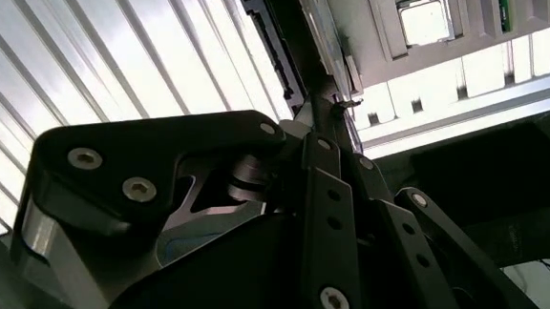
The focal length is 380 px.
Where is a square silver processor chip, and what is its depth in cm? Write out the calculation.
Position in the image: (425, 14)
Edge pixels: (402, 24), (449, 14)
Apparent size = √((449 − 402)² + (24 − 14)²) = 48 px
Real size ≈ 3.4 cm
Distance = focal length × real size / apparent size = 380 × 3.4 / 48 = 26.9 cm
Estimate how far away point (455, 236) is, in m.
0.107
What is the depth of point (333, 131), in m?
0.140
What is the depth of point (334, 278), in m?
0.069
